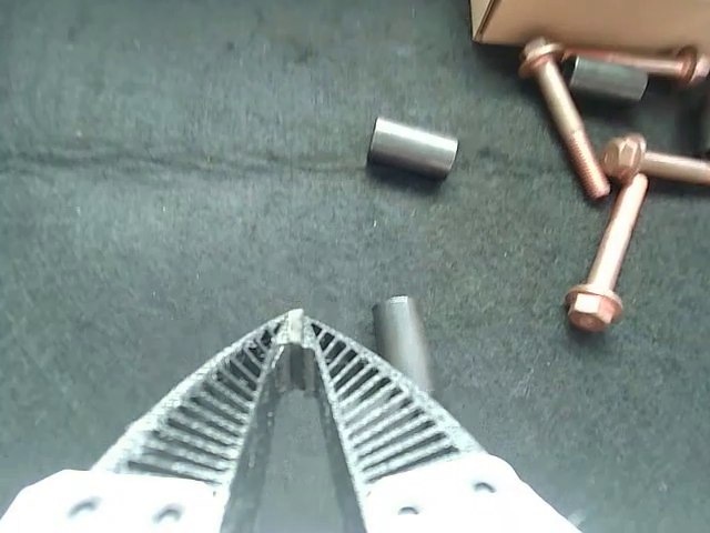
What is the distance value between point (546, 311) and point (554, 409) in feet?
0.117

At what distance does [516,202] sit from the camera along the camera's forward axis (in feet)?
0.680

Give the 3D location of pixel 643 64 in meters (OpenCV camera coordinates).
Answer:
(0.137, -0.089, 0.231)

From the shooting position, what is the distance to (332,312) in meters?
0.183

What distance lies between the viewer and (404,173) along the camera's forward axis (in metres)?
0.206

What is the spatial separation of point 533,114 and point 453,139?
2.05 inches

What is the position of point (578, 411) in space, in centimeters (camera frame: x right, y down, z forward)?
(8.3, 5.4, 18.0)

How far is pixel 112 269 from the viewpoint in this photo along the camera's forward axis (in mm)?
179

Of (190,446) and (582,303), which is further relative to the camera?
(582,303)

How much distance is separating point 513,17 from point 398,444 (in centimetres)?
19.8

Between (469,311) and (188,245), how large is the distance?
0.351ft

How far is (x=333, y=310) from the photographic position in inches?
7.20

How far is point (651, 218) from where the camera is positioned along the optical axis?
0.685 ft

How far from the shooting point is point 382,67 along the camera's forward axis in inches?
8.79

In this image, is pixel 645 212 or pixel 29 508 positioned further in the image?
pixel 645 212

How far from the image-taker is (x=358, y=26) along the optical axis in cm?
23.0

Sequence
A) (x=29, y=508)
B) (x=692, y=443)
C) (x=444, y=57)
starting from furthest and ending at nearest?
(x=444, y=57) → (x=692, y=443) → (x=29, y=508)

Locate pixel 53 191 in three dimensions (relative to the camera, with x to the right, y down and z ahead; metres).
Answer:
(-0.107, -0.025, 0.186)

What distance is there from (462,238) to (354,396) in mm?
114

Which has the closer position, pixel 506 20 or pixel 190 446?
pixel 190 446

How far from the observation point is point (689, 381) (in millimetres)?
187

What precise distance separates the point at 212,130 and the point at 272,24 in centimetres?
6.0

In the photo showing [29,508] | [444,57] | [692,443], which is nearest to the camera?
[29,508]
